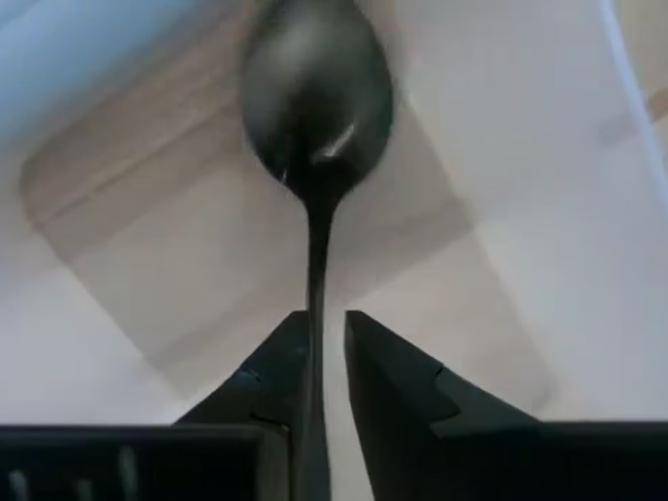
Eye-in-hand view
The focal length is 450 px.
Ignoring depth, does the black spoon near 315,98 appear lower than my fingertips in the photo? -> No.
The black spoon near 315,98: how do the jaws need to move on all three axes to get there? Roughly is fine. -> 0.00 m to the left, 0.05 m up, 0.03 m forward.
